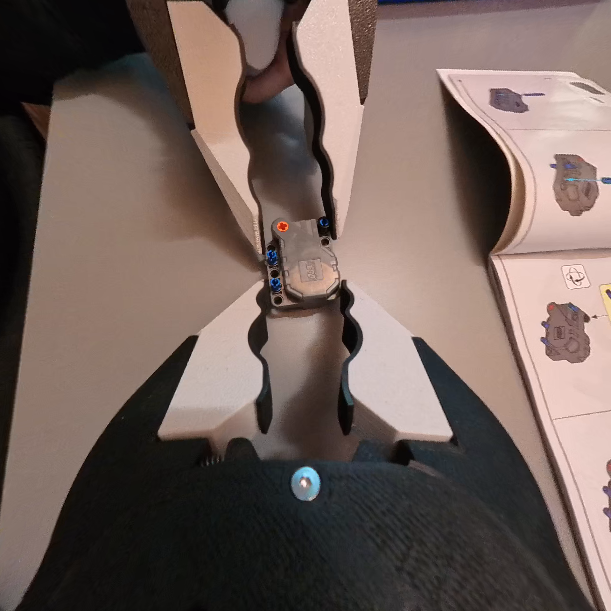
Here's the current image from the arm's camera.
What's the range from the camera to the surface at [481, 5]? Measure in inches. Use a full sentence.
Seen from the camera, the surface at [481, 5] lies at a depth of 9.6 in.
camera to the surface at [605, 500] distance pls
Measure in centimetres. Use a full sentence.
In this image, the depth of the surface at [605, 500] is roughly 13.7 cm.
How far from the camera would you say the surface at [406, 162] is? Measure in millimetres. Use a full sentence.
Along the camera's viewing axis, the surface at [406, 162] is 191 mm out.
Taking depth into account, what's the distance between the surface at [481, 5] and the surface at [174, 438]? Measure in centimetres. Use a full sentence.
The distance separating the surface at [481, 5] and the surface at [174, 438] is roughly 41.8 cm.
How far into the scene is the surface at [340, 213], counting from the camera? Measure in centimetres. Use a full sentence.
The camera is separated from the surface at [340, 213] by 14.2 cm.
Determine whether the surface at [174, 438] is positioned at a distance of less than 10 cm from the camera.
yep
